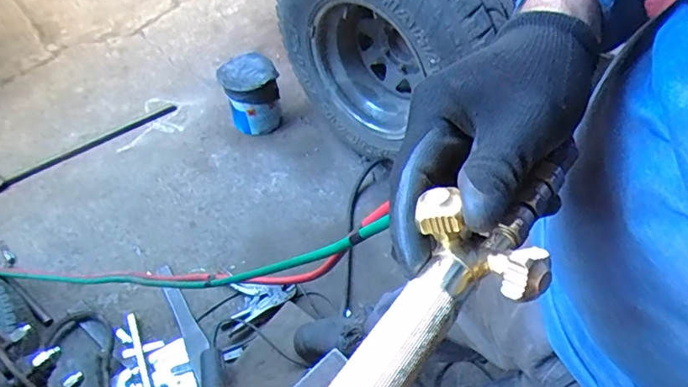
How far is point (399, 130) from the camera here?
1449 millimetres

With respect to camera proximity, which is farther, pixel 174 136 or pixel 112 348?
pixel 174 136

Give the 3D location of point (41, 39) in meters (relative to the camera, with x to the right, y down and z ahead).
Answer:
(-1.071, -0.547, 1.772)

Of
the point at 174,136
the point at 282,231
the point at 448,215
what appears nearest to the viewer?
the point at 448,215

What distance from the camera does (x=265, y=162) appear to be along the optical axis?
1616 mm

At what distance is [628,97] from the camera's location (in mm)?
314

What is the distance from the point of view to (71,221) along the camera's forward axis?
1.40 meters

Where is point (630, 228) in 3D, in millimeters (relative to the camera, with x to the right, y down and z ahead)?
(173, 21, 292)

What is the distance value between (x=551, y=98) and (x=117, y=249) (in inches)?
54.33

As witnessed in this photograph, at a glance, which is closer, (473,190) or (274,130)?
(473,190)

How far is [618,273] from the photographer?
311 mm

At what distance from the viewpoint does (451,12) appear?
1070mm

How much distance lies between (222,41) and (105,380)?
1.39 metres

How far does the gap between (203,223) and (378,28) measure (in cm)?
77.9

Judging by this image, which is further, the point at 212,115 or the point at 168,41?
the point at 168,41

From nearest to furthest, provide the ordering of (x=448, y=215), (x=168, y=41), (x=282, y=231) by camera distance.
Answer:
(x=448, y=215) → (x=282, y=231) → (x=168, y=41)

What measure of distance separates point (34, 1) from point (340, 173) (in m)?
1.31

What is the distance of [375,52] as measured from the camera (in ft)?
4.97

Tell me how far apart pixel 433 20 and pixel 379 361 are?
102.3cm

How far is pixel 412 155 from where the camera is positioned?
0.25 m

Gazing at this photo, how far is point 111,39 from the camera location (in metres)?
1.79

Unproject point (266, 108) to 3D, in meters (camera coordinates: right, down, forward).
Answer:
(-0.260, -0.283, 1.655)

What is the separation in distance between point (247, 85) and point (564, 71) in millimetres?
1387
